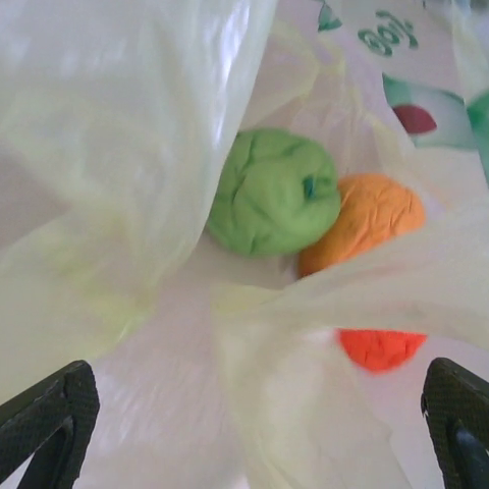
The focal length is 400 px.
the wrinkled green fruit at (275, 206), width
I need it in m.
0.062 m.

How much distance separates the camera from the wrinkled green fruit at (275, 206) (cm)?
18.5 cm.

